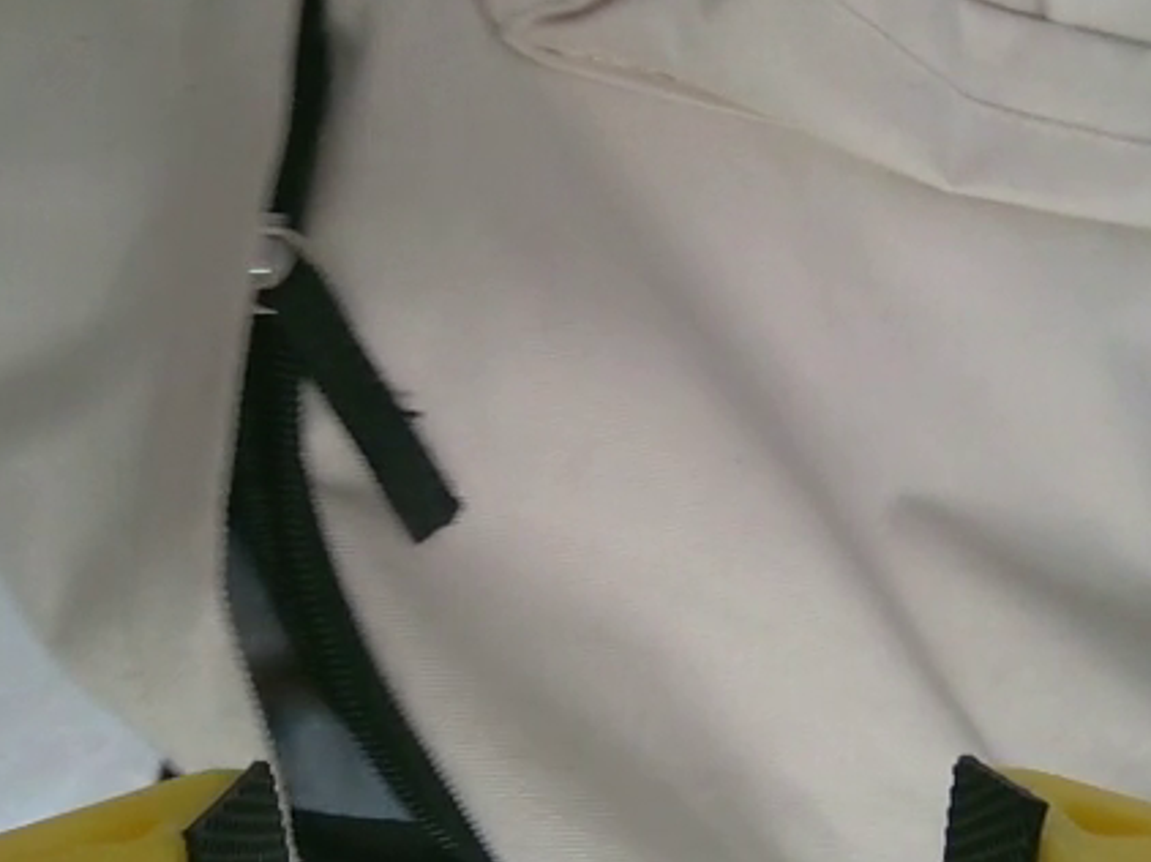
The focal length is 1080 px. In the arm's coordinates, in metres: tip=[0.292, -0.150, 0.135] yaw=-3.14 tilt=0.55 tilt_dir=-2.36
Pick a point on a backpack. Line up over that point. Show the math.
Backpack: pixel (811, 454)
Spot straight below the gripper: (407, 601)
Error right in the picture ≈ 0.083 m
Error up in the picture ≈ 0.017 m
Picture right, in the arm's axes = (cos(yaw), sin(yaw)) = (cos(-3.14), sin(-3.14)) = (-1.000, -0.002)
Picture up, in the arm's axes = (-sin(yaw), cos(yaw)) = (0.002, -1.000)
Move = error right × picture right + error up × picture up = 0.083 × (-1.000, -0.002) + 0.017 × (0.002, -1.000) = (-0.083, -0.017) m
Target = tip + move = (0.292, -0.150) + (-0.083, -0.017) = (0.209, -0.167) m
Length of the move = √((-0.083)² + (-0.017)²) = 0.085 m
Lined up before the move (within 0.02 m)? 0.085 ≥ 0.02, so no
